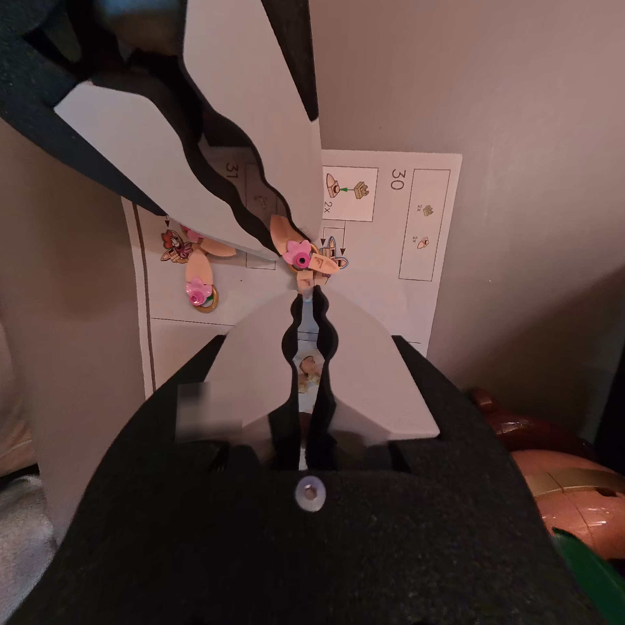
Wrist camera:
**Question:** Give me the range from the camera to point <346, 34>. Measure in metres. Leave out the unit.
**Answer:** 0.122

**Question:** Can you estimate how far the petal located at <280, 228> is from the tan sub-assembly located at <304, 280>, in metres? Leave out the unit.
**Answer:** 0.030

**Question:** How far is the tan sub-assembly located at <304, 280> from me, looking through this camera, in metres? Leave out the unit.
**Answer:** 0.146

